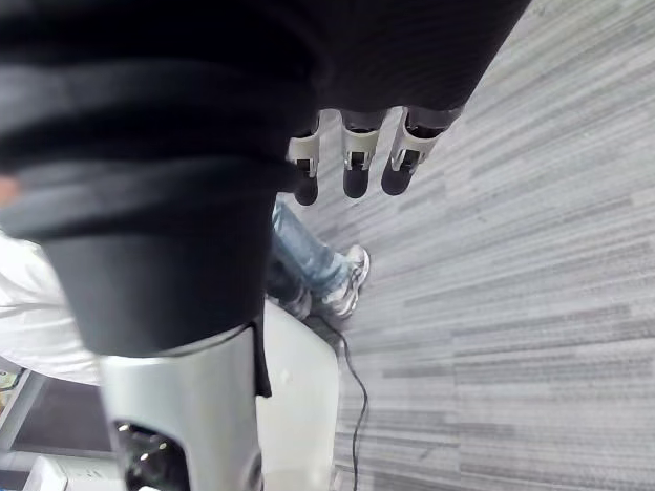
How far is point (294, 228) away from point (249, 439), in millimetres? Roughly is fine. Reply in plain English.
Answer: Best guess: 942 mm.
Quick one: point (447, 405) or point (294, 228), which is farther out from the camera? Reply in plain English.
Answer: I'd go with point (294, 228).
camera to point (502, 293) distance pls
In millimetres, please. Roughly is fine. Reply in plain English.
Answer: Looks like 757 mm.
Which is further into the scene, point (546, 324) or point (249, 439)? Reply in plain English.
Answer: Point (546, 324) is the more distant one.
